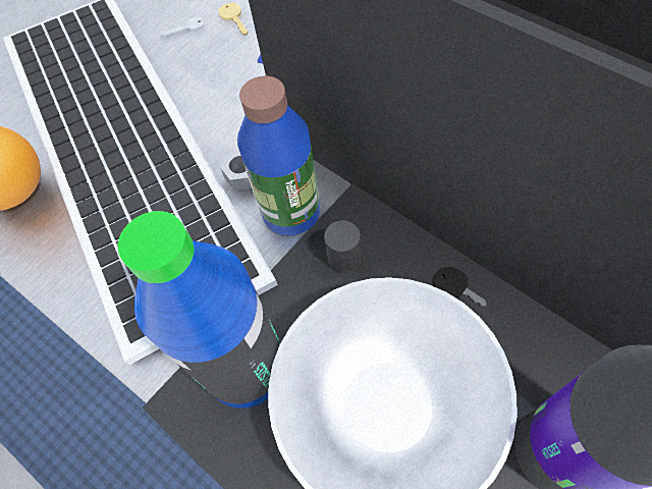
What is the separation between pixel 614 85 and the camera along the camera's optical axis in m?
0.235

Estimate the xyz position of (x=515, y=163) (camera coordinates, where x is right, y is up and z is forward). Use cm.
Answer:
(11.4, 4.8, 31.4)

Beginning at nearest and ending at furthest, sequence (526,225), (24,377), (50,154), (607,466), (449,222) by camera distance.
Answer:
(607,466), (526,225), (449,222), (50,154), (24,377)

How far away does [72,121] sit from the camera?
0.517 meters

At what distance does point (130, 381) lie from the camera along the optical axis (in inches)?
15.97

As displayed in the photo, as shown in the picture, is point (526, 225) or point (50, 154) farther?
point (50, 154)

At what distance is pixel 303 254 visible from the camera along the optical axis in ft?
1.461

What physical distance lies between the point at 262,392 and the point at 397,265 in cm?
15.0

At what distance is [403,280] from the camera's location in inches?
14.53

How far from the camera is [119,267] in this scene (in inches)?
17.05

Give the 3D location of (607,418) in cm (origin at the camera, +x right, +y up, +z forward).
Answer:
(12.2, -7.5, 22.8)

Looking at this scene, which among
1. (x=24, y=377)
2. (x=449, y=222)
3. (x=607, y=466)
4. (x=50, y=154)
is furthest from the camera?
(x=24, y=377)

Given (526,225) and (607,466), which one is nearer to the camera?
(607,466)

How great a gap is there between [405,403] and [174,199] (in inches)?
10.24

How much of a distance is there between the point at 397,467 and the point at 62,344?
109.5cm

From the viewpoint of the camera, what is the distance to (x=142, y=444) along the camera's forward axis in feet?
3.608

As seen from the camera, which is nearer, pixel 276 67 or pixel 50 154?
pixel 276 67

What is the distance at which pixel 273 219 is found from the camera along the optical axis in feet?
1.431

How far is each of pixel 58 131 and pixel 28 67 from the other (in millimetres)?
109

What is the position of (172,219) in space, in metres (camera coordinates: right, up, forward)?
(-0.069, 0.011, 0.235)

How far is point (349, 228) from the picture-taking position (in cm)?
40.9

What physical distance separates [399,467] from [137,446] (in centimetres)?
91.0

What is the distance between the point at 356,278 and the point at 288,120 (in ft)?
0.469
